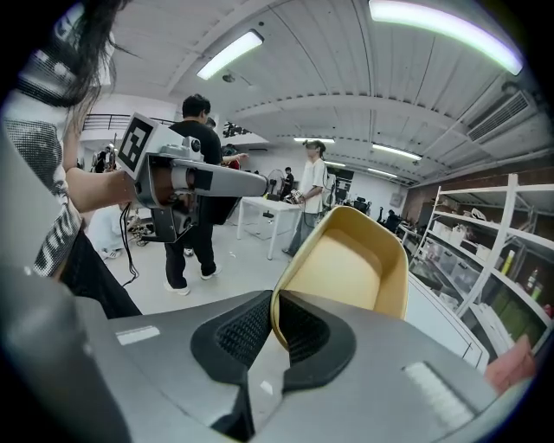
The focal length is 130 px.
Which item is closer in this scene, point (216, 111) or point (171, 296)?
point (171, 296)

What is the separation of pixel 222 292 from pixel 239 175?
55.38 inches

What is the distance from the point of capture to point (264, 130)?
4.058 metres

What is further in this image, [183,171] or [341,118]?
[341,118]

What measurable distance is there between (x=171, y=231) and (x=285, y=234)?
2.805m

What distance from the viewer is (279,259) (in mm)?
1983

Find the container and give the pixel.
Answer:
[351,265]

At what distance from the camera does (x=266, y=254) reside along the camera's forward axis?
2.024m

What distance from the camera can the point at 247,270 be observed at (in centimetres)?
160.3

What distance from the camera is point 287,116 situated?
9.514 feet

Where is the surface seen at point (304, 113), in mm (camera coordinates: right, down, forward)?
(664, -2713, 2619)

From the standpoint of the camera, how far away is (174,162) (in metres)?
0.110

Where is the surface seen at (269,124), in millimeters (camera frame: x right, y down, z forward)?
(-240, -3160, 3540)

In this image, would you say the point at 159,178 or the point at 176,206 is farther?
the point at 176,206

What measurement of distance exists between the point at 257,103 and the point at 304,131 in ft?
5.934

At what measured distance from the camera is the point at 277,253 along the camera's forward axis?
83.87 inches

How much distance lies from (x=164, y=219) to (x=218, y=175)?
9.6 centimetres

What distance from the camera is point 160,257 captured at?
4.445 feet
